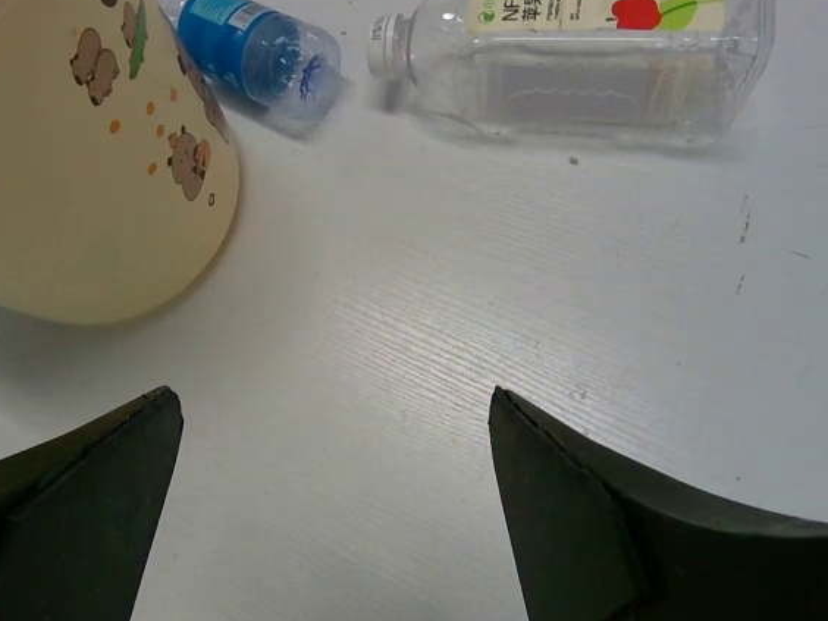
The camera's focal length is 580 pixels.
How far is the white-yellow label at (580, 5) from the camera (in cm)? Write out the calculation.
True span ≈ 13.5 cm
Edge pixels: (470, 5), (724, 5)
Span in pixels = 724 − 470 = 254 px
Distance from the camera = focal length × true span ÷ span in pixels = 580 × 13.5 ÷ 254 = 30.8 cm
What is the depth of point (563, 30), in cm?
32.2
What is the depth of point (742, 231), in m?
0.349
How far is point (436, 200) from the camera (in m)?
0.397
